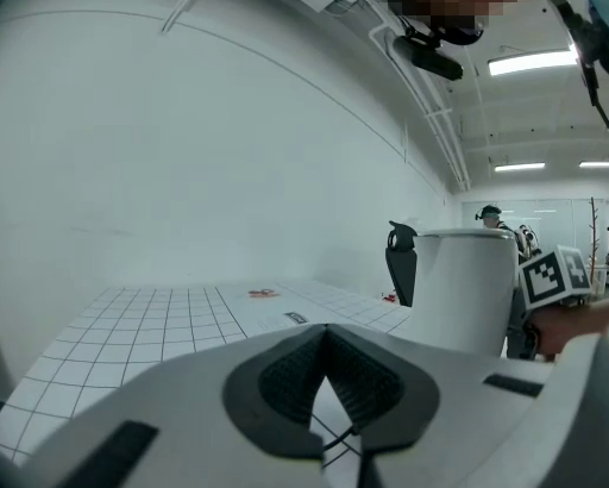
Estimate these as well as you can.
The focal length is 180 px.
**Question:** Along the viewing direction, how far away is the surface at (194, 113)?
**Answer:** 66.2 centimeters

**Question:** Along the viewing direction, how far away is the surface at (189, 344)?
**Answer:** 34.0 centimeters

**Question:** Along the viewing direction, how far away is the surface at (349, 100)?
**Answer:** 127.3 centimeters

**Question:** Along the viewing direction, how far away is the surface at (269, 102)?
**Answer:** 87.4 centimeters

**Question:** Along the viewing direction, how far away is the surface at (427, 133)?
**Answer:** 261.1 centimeters

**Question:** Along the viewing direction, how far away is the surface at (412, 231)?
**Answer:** 102.0 centimeters

